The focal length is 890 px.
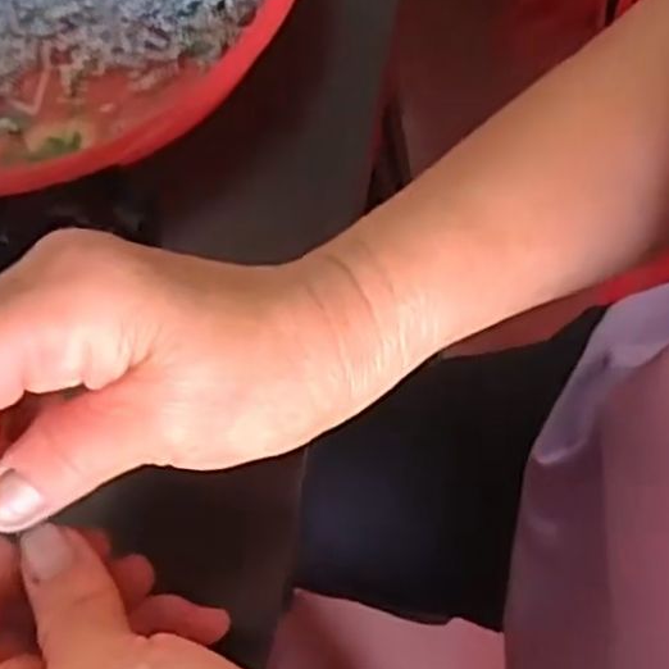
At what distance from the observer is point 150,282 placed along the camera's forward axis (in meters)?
0.221

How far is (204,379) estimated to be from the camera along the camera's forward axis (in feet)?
0.728

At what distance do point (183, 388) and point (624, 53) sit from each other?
0.203 meters

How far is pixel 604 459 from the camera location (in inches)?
15.23

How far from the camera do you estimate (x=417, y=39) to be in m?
1.616

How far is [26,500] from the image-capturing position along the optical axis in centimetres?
24.2

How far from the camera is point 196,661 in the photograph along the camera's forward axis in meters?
0.220

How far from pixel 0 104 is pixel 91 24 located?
0.054 m

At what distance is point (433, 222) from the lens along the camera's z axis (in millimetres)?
274

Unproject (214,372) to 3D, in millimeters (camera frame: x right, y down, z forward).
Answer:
(-29, 10, 224)

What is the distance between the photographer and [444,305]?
0.885 feet

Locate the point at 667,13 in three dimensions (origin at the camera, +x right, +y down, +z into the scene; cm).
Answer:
(11.8, -11.1, 32.4)

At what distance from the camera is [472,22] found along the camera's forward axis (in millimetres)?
1592

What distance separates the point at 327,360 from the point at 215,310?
3.5cm

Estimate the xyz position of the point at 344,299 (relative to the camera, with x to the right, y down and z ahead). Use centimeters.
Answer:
(0.3, -0.9, 25.3)
